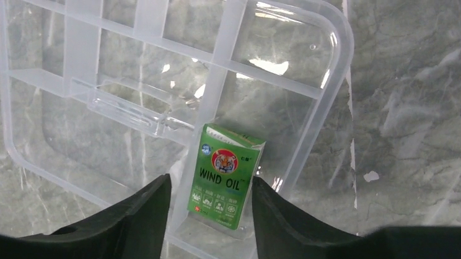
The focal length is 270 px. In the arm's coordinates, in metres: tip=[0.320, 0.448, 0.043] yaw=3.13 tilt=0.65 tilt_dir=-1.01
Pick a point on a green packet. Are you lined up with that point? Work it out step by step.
Green packet: at (229, 153)
Going straight down, the gripper lands at: (214, 176)
Gap right in the image ≈ 0.008 m
Gap up in the image ≈ 0.015 m
Image right, in the arm's axes = (cos(yaw), sin(yaw)) = (cos(3.13), sin(3.13)) = (-1.000, 0.012)
Image up, in the arm's axes = (-sin(yaw), cos(yaw)) = (-0.012, -1.000)
Move = gap right * image right + gap up * image up = 0.008 * (-1.000, 0.012) + 0.015 * (-0.012, -1.000) = (-0.008, -0.015) m
New position = tip + move = (0.320, 0.448) + (-0.008, -0.015) = (0.312, 0.433) m
Distance to move = sqrt((-0.008)^2 + (-0.015)^2) = 0.017 m
Lined up (within 0.02 m)? 0.017 < 0.02, so yes
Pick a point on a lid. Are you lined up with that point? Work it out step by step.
Lid: at (125, 71)
Going straight down, the gripper lands at: (214, 176)
Gap right in the image ≈ -0.073 m
Gap up in the image ≈ 0.056 m
Image right, in the arm's axes = (cos(yaw), sin(yaw)) = (cos(3.13), sin(3.13)) = (-1.000, 0.012)
Image up, in the arm's axes = (-sin(yaw), cos(yaw)) = (-0.012, -1.000)
Move = gap right * image right + gap up * image up = -0.073 * (-1.000, 0.012) + 0.056 * (-0.012, -1.000) = (0.072, -0.057) m
New position = tip + move = (0.320, 0.448) + (0.072, -0.057) = (0.392, 0.391) m
Distance to move = sqrt(0.072^2 + (-0.057)^2) = 0.092 m
Lined up (within 0.02 m)? 0.092 >= 0.02, so no
